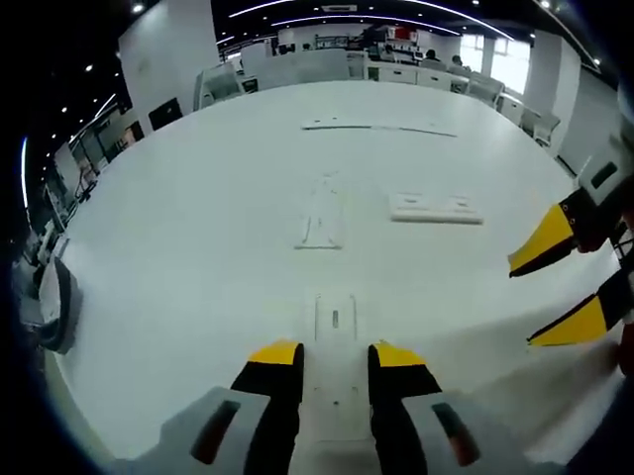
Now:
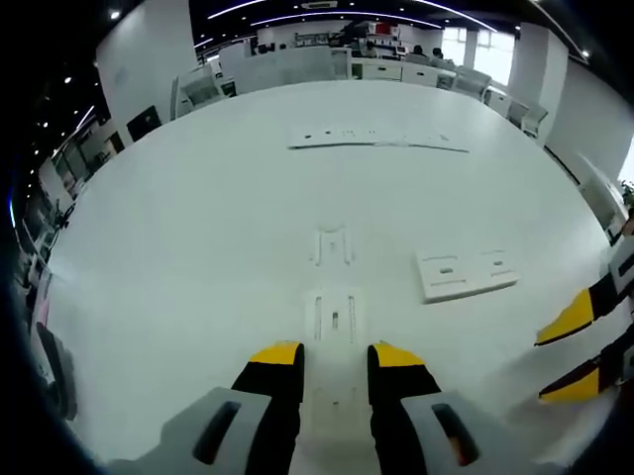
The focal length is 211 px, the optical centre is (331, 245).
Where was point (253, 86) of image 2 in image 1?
[272, 84]
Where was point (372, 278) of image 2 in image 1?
[352, 203]
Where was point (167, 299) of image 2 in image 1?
[193, 222]
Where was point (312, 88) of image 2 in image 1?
[327, 87]
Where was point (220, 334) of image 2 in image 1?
[232, 239]
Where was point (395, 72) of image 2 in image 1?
[410, 76]
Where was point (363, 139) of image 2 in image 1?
[362, 124]
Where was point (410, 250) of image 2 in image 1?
[385, 190]
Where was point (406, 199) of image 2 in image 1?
[388, 161]
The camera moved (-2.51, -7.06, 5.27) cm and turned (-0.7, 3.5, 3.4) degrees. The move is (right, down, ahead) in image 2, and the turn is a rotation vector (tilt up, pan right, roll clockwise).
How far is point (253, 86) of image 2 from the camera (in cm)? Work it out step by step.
Match in image 1: (272, 84)
Lens distortion: too large to triangulate
Estimated depth ≈ 72.0 cm
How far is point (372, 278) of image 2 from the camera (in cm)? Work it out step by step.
Match in image 1: (352, 203)
Lens distortion: small
With the camera's turn undone = (352, 203) rotated by (0.7, -3.5, -3.4) degrees = (336, 200)
Disparity in y = 200 − 278 = -78 px
Pixels from centre = 200 − 245 = -45 px
Depth = (focal length × move down − pixels from centre × move ahead) / disparity = (211 × (-7.06) − (-45) × 5.27) / (-78) = (-1489.66 − (-237.15)) / (-78) = -1252.51 / (-78) = 16.1 cm
